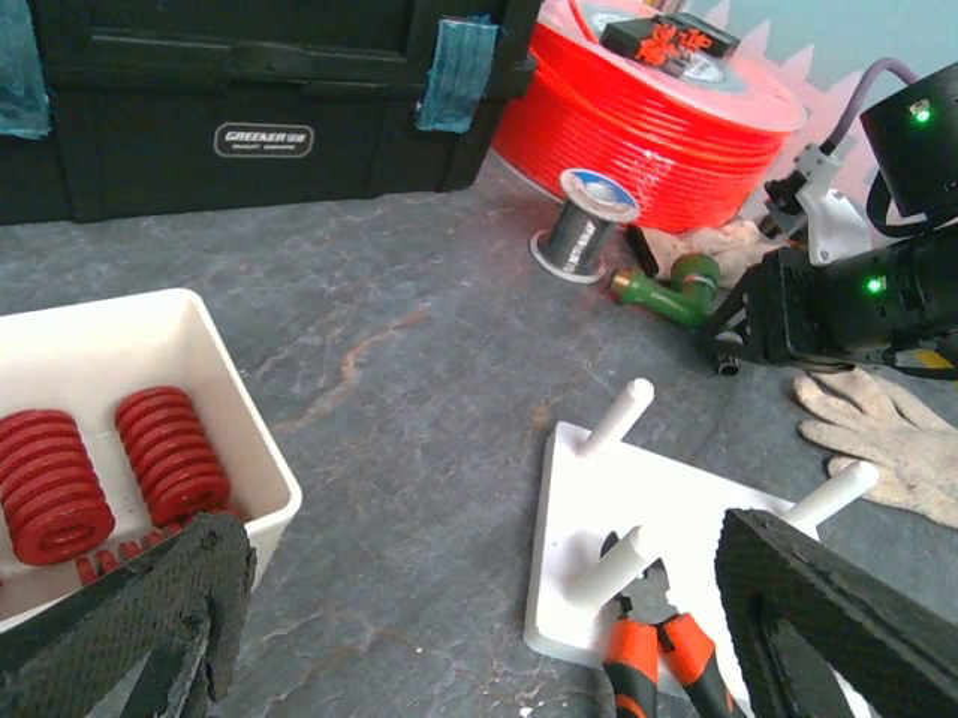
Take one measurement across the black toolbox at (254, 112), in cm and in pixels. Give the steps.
Real span ≈ 28.3 cm
Opposite edges: (53, 112), (502, 112)
Apparent span = 502 − 53 = 449 px
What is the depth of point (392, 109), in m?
0.389
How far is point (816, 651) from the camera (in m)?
0.063
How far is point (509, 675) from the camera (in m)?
0.240
